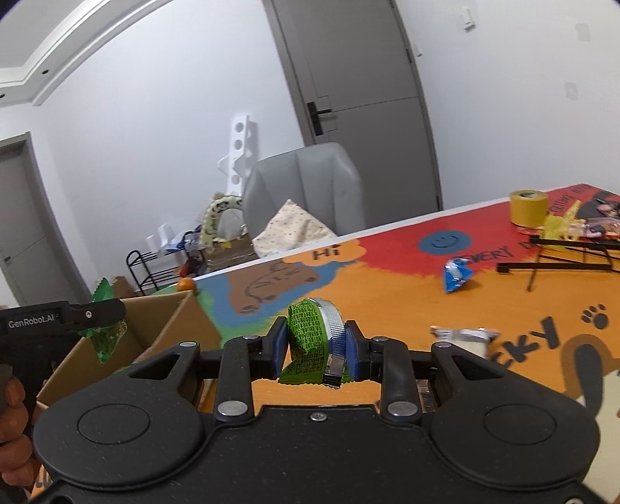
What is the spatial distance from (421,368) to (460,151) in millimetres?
1676

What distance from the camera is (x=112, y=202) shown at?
6.479 ft

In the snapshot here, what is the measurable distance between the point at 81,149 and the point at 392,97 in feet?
8.346

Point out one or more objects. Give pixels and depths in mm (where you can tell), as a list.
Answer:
- blue snack packet (457, 276): 337 mm
- yellow tape roll (527, 207): 405 mm
- white packet (465, 335): 238 mm
- black wire rack (558, 255)
- box (173, 330): 262 mm

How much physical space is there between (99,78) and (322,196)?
2225 millimetres

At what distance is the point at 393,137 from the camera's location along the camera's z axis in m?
1.814

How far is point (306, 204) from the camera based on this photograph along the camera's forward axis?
112.9cm

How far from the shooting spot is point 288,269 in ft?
1.758

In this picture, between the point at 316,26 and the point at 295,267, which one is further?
the point at 316,26

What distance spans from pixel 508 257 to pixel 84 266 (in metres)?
3.118

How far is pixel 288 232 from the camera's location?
1.067 meters

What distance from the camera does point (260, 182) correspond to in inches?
43.28

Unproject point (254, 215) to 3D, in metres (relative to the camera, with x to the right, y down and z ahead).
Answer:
(-0.241, -0.153, 1.087)

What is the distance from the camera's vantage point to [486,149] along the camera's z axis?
1135 mm

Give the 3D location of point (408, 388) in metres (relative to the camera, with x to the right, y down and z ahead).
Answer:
(0.023, 0.034, 0.066)

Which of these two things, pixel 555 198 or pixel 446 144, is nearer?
pixel 555 198

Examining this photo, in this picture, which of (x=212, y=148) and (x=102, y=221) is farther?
(x=102, y=221)

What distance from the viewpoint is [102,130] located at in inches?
67.56
